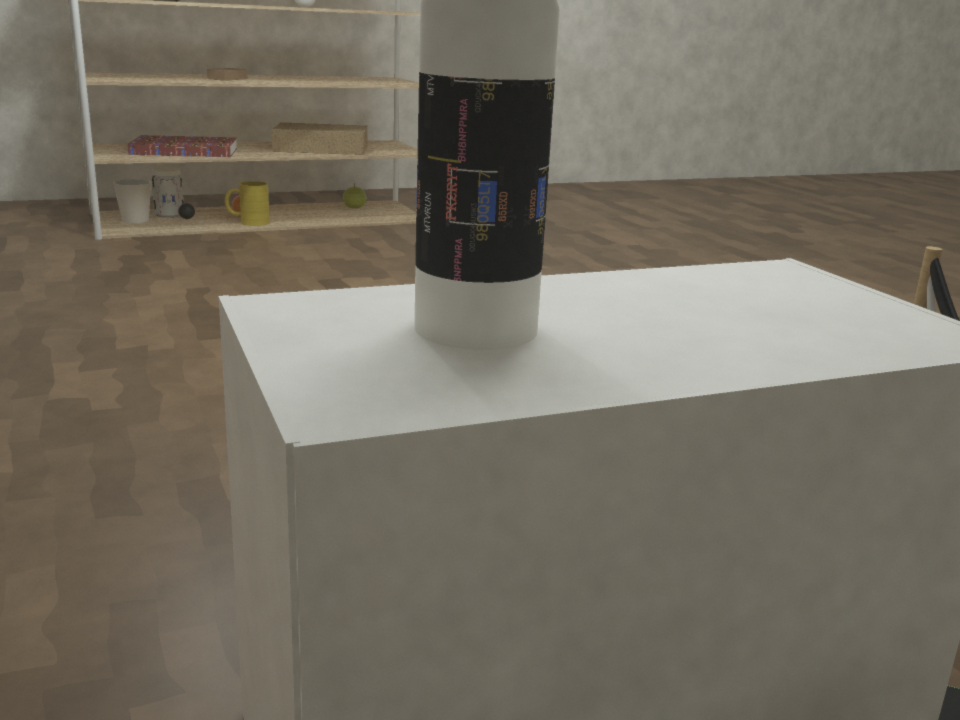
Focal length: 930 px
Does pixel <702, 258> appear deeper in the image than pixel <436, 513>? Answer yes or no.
Yes
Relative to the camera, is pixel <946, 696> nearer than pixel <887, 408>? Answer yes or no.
No
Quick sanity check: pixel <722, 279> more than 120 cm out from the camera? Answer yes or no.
No
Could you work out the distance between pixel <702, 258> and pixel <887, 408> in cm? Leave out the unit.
170.9
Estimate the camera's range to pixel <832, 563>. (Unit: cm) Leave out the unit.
57.0
